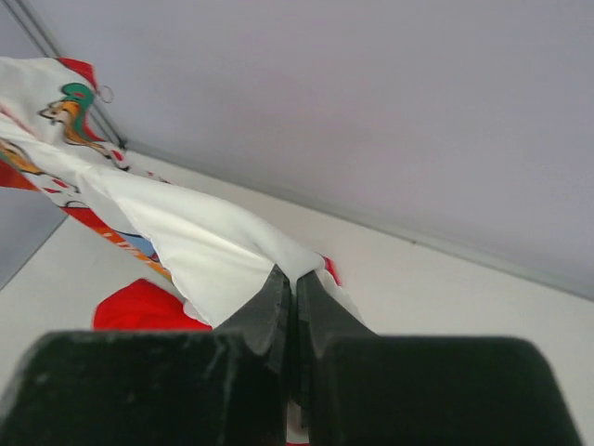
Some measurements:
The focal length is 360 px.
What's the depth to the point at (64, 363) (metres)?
0.032 m

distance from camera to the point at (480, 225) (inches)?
23.2 in

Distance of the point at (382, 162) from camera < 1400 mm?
Yes

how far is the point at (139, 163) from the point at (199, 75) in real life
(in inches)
13.8 in

